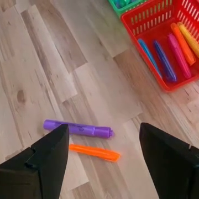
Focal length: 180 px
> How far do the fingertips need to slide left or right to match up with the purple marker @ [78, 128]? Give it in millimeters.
30 mm to the left
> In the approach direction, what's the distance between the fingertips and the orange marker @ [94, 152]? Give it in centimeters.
14.0 cm
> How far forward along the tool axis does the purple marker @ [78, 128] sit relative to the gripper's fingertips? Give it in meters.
0.169 m
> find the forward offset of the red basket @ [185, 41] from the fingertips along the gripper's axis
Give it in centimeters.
22.3 cm
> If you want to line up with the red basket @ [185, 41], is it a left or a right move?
Right
